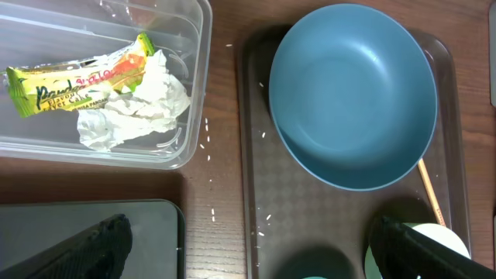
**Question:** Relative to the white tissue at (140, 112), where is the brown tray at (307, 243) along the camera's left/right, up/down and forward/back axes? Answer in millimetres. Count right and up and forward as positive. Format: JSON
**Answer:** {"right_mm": 168, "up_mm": -147, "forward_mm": 62}

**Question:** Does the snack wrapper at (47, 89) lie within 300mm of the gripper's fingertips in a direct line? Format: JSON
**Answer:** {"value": true}

